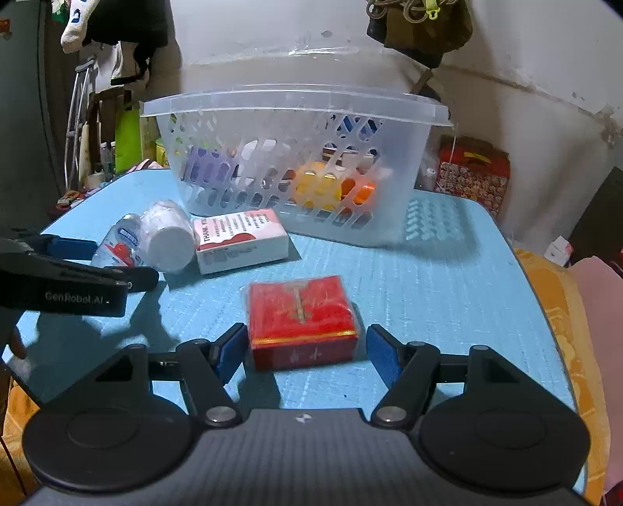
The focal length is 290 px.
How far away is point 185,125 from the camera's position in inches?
8.89

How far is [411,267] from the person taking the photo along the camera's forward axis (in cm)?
23.2

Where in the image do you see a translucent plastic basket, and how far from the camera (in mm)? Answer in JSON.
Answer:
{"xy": [296, 105], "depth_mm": 178}

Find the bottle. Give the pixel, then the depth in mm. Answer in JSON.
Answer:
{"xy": [117, 245], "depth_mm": 182}

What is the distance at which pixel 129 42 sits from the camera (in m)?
0.696

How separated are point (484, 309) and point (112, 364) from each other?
0.752 feet

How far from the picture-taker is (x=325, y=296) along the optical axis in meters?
0.153

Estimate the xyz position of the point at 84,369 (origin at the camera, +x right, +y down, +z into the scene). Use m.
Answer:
(-0.145, 0.070, 0.136)

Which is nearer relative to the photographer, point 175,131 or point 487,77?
point 175,131

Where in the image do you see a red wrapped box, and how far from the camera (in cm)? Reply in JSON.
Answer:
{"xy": [302, 325], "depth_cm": 13.8}

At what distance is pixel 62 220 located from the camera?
0.305m

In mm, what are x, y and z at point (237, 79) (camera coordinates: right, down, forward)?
(-271, -693, 925)

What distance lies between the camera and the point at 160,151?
1.010 meters

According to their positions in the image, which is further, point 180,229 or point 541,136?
point 541,136

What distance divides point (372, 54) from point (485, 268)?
2.844 ft

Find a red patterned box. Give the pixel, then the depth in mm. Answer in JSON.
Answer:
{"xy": [473, 171], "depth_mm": 829}

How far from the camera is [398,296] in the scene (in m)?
0.204

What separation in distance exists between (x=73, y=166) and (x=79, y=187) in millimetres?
156

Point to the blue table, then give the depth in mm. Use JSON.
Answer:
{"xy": [448, 292], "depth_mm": 207}

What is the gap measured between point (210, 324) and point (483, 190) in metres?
0.990

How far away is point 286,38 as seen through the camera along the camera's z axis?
0.797 metres

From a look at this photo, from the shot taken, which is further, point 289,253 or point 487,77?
point 487,77
